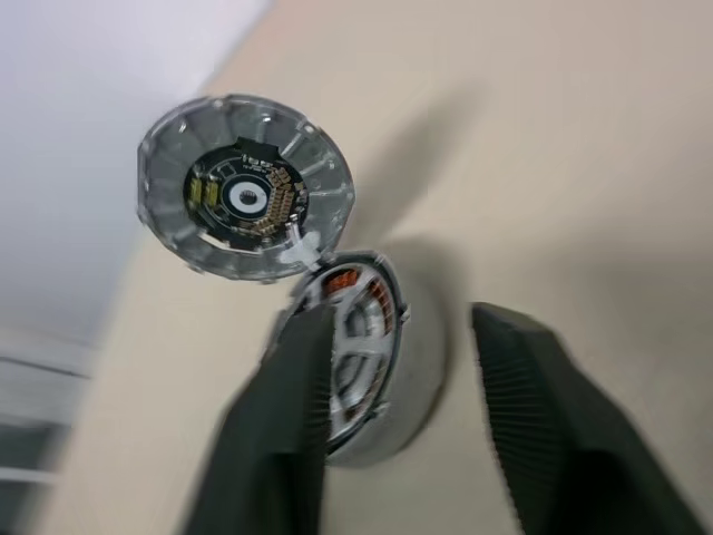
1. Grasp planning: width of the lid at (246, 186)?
The true width of the lid at (246, 186) is 9 centimeters.
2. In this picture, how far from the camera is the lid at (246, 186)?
The lid at (246, 186) appears at a camera distance of 19 centimeters.
